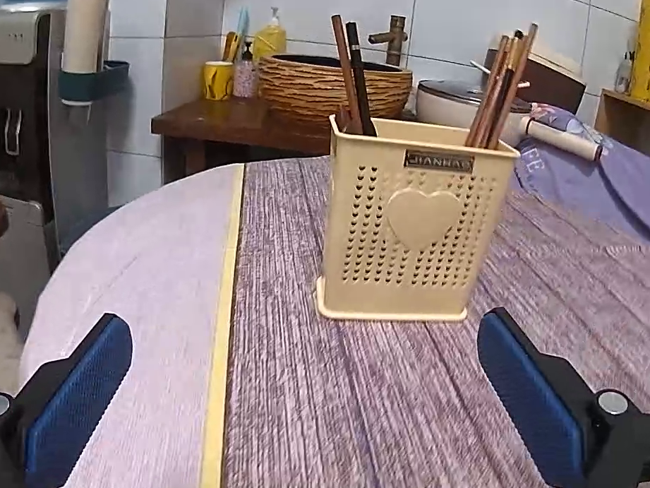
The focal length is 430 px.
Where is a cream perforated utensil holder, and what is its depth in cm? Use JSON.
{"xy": [416, 224], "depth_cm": 31.6}
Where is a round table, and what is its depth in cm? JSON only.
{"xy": [377, 421], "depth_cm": 24.7}
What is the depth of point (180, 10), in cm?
100.0
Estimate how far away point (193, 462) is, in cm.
20.5
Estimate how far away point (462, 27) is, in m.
1.214
